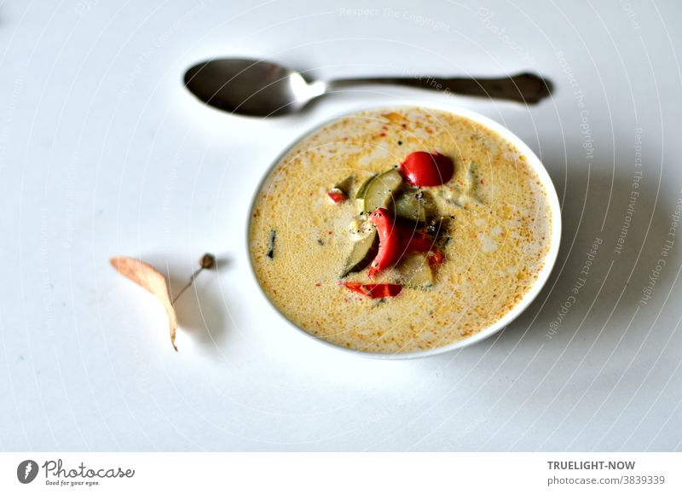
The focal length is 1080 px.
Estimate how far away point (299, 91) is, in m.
0.56
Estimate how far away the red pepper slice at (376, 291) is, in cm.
50.0
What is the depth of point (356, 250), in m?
0.50
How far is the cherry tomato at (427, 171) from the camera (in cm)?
51.2
